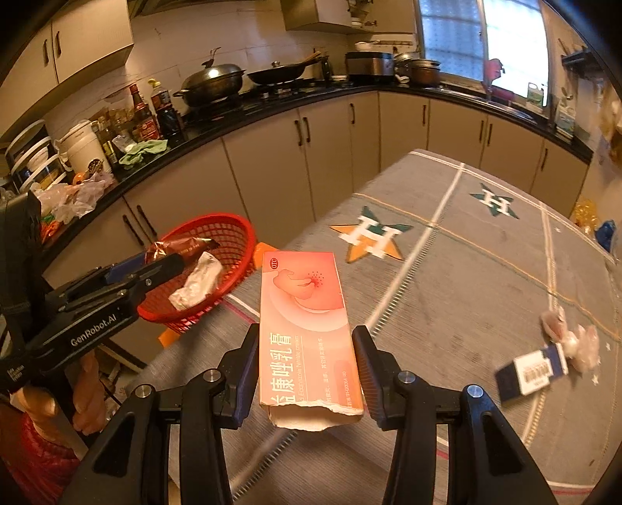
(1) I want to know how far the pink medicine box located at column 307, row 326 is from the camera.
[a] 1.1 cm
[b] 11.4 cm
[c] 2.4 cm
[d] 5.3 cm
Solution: [b] 11.4 cm
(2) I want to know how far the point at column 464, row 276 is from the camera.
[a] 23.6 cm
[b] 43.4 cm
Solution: [a] 23.6 cm
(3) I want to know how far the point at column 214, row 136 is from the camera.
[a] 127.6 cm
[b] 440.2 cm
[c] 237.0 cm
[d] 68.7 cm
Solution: [d] 68.7 cm
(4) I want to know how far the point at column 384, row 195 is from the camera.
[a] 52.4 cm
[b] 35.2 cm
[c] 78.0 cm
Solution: [b] 35.2 cm
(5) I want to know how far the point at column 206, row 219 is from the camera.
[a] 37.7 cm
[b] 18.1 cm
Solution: [a] 37.7 cm
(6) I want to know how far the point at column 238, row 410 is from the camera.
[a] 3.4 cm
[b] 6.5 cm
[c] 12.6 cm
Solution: [b] 6.5 cm
